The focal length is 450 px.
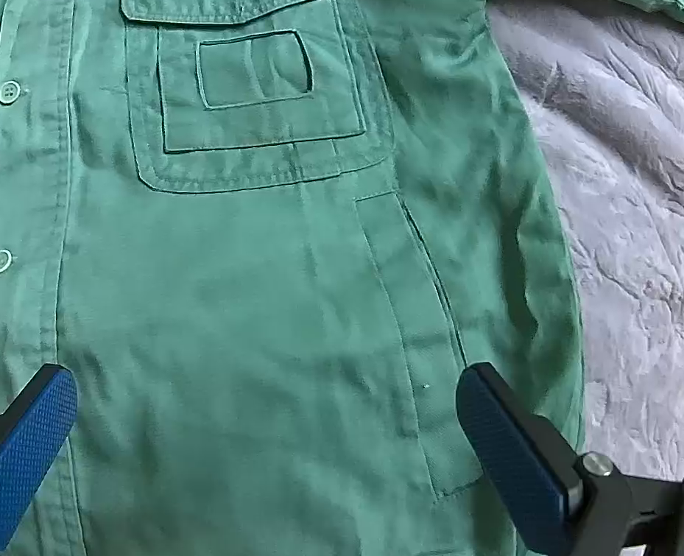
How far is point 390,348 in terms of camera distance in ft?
0.629

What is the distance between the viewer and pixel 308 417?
0.180 m

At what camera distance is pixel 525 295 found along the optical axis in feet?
0.653

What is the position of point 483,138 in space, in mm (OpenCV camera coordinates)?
(73, -68, 214)

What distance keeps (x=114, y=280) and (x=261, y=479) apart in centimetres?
10.9

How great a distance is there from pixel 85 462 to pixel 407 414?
0.143 meters

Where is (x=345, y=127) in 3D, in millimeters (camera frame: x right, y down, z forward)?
(3, -75, 218)

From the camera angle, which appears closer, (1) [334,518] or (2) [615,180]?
(1) [334,518]

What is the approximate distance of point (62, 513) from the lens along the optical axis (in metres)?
0.160

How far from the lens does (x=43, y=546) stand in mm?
155

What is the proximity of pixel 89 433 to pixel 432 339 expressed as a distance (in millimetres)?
156

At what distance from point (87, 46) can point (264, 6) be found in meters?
0.108

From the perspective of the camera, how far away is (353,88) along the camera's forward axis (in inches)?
8.68

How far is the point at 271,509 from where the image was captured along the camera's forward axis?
0.560 feet

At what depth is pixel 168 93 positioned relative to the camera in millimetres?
210

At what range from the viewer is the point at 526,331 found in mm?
197

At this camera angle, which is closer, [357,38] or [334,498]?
[334,498]

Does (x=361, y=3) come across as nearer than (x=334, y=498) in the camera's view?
No

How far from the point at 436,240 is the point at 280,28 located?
14.1 cm

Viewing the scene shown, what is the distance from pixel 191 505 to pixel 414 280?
0.452 feet

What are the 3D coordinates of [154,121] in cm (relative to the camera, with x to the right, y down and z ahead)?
(-9.5, -8.1, 20.8)
